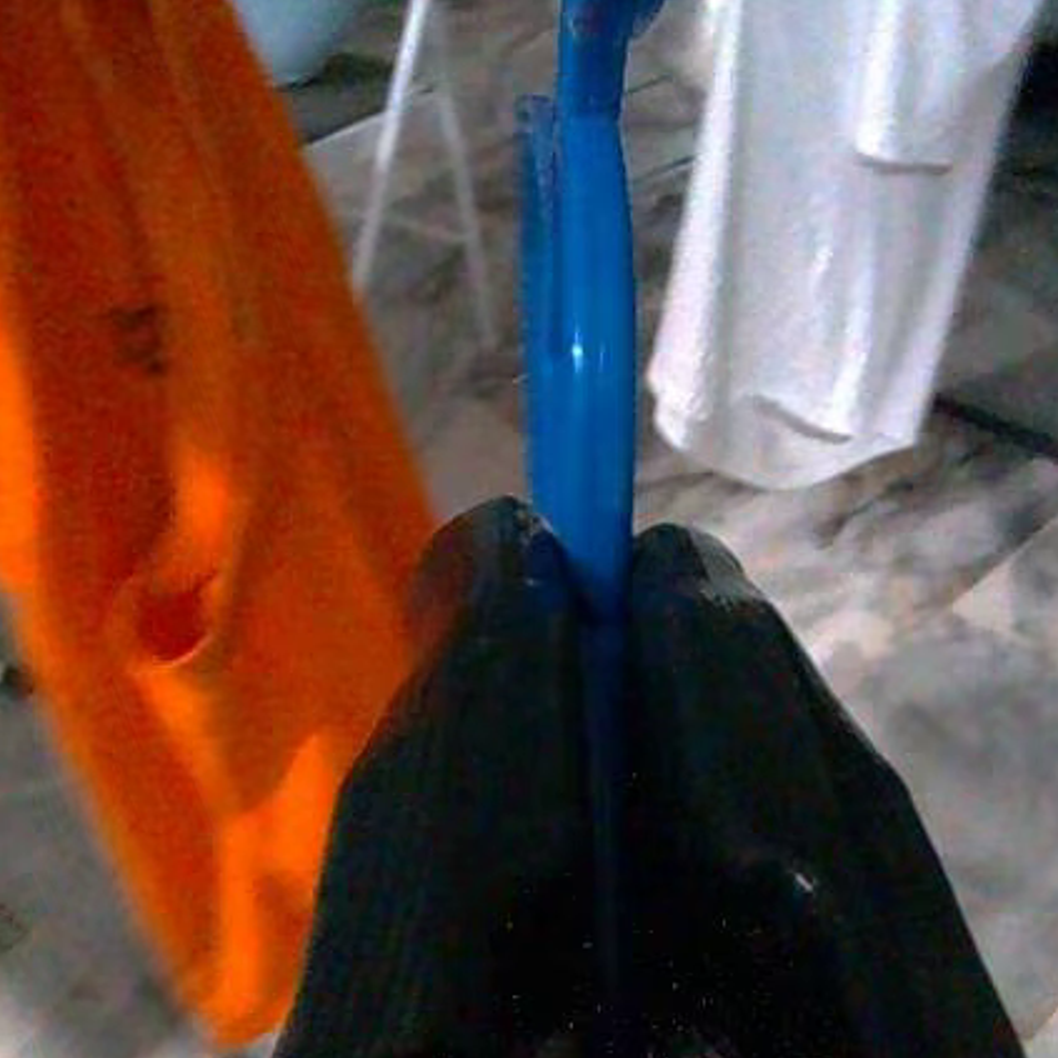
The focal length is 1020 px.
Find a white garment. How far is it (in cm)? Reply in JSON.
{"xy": [866, 78], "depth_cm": 74.4}
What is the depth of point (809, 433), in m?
0.959
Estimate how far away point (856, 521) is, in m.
1.146
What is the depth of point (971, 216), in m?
0.835
